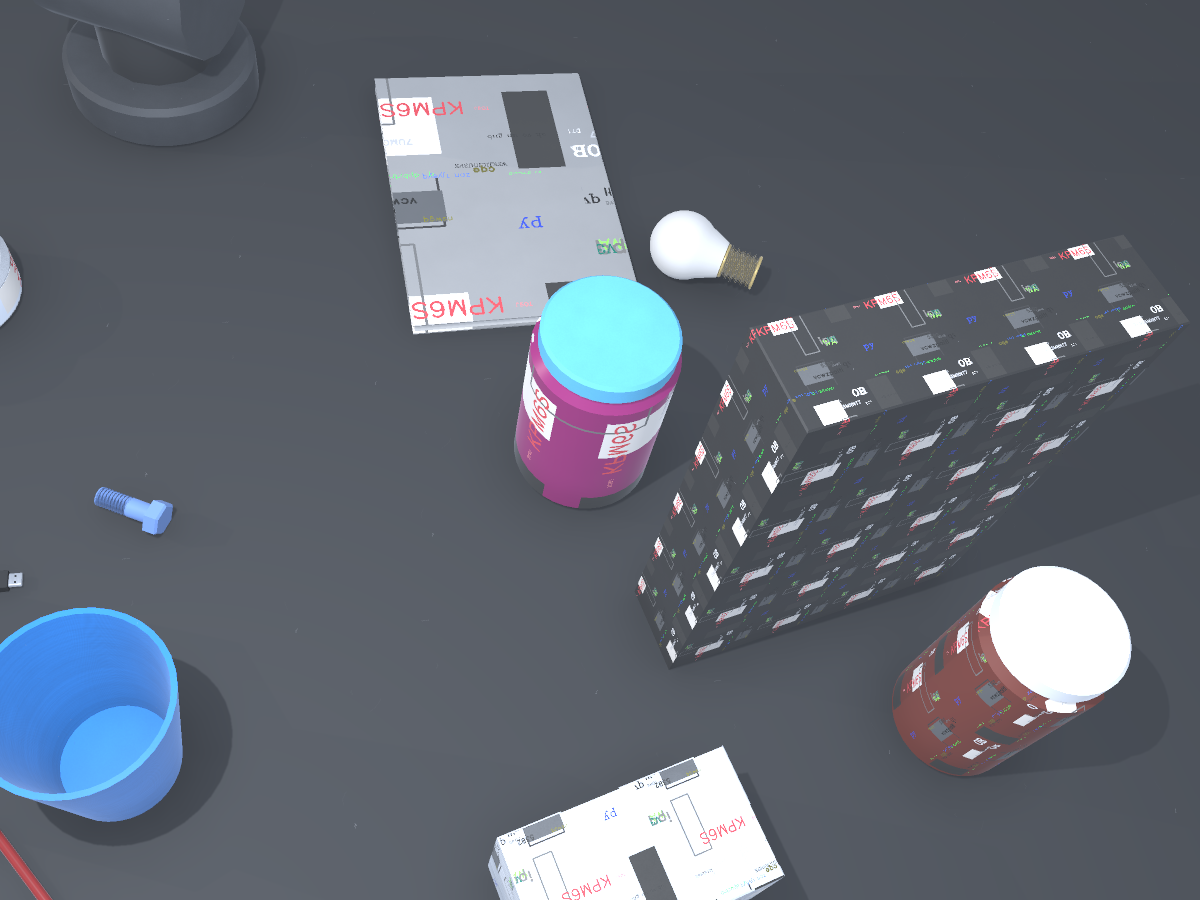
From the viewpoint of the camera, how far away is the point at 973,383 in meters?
0.471

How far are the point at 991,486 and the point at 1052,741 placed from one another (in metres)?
0.191

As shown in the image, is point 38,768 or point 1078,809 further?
point 1078,809

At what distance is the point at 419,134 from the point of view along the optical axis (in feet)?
2.807

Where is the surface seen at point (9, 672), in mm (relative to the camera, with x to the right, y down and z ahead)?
(-279, 105, 538)

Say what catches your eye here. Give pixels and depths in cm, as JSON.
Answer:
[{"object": "jar", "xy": [1011, 671], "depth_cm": 56.2}, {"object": "cup", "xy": [89, 714], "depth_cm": 61.0}]

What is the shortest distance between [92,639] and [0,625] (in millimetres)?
112

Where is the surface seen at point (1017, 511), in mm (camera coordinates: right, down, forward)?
(285, 42, 774)

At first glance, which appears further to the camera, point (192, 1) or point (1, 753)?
point (192, 1)

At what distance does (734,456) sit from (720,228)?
39.3 centimetres

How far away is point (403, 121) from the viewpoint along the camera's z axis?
2.822 feet

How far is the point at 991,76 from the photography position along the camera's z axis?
100.7 cm

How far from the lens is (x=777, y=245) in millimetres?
866

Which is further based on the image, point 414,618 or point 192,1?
point 192,1

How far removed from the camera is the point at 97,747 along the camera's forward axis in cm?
60.4

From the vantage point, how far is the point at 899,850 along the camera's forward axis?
0.644 meters

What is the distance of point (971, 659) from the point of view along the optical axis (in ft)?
1.922

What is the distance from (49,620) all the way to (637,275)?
46.1 cm
